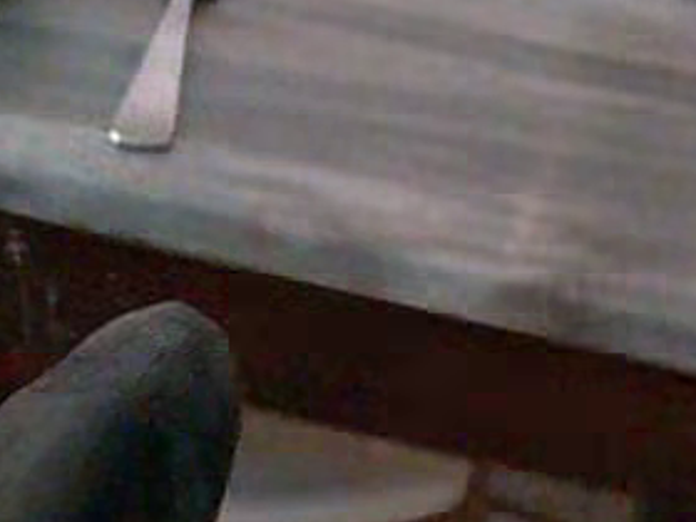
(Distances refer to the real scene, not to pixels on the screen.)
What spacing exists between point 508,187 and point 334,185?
0.190ft

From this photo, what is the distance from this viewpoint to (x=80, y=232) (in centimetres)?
28.6

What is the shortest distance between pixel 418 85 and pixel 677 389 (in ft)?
0.50

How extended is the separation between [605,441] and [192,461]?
0.760 ft

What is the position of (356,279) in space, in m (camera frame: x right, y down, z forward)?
(0.003, 0.005, 0.278)

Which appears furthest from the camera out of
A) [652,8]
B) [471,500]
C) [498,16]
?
[471,500]

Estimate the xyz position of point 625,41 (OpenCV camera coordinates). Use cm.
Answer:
(13.2, -10.6, 46.8)

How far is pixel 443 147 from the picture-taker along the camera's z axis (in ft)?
1.08

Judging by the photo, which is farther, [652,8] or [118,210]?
[652,8]

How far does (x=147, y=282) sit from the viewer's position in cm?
29.1

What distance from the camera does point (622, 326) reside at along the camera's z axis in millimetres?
272

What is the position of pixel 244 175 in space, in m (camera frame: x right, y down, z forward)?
(-0.029, -0.025, 0.291)

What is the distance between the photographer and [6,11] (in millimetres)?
353

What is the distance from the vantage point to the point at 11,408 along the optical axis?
0.08m

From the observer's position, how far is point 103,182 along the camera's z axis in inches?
10.92

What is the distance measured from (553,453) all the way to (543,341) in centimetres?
4.6

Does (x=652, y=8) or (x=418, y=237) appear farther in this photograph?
(x=652, y=8)

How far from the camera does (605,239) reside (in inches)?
11.70

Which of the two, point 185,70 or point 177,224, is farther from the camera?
point 185,70

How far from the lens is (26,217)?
28.6 centimetres

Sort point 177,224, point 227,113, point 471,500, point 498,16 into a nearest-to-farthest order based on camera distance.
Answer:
point 177,224 → point 227,113 → point 498,16 → point 471,500

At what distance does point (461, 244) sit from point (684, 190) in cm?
10.3

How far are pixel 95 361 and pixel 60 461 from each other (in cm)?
1.6
